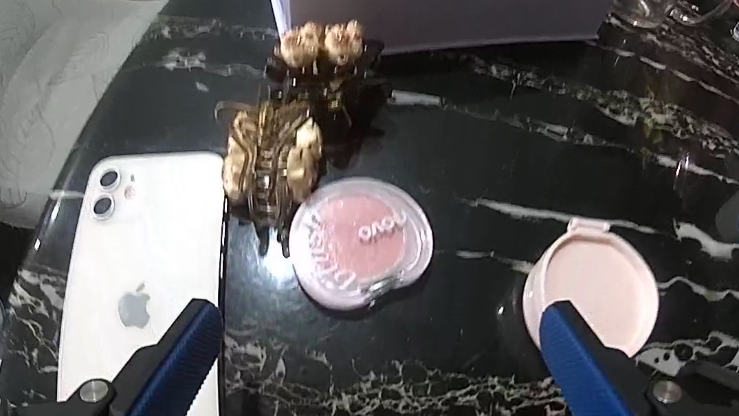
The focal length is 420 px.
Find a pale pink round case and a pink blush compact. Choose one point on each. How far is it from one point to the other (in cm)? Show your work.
Pale pink round case: pixel (596, 287), depth ≈ 15.3 cm
Pink blush compact: pixel (362, 246), depth ≈ 16.4 cm
Difference in the image plane ≈ 9.7 cm
Depth difference = 16.4 - 15.3 = 1.1 cm
Total distance = sqrt(difference in the image plane^2 + depth difference^2) = sqrt(9.7^2 + 1.1^2) = 9.8 cm
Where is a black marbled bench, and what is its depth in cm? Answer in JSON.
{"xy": [534, 167], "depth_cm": 20.6}
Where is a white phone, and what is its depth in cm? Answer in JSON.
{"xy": [142, 291], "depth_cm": 14.4}
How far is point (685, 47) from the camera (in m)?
0.304
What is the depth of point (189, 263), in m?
0.153
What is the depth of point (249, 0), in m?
0.256
